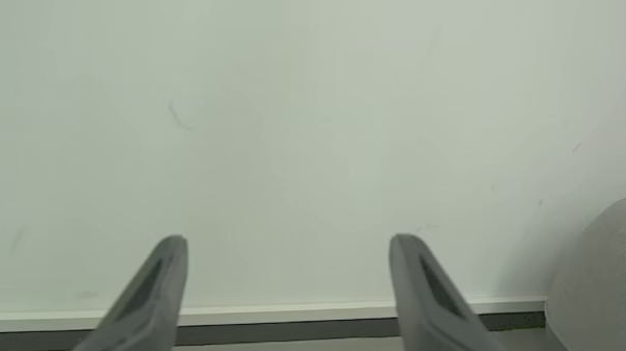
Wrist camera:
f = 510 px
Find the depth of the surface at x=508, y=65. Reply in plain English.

The distance from the camera to the surface at x=508, y=65 is 27.3 inches.

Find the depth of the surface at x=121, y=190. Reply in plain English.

The distance from the camera to the surface at x=121, y=190 is 24.6 inches.

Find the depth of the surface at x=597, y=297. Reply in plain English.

The distance from the camera to the surface at x=597, y=297 is 25.9 inches.

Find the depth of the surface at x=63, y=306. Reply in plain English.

The distance from the camera to the surface at x=63, y=306 is 26.0 inches.

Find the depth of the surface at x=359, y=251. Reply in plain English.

The distance from the camera to the surface at x=359, y=251 is 29.5 inches.

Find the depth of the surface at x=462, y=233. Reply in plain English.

The distance from the camera to the surface at x=462, y=233 is 30.8 inches.

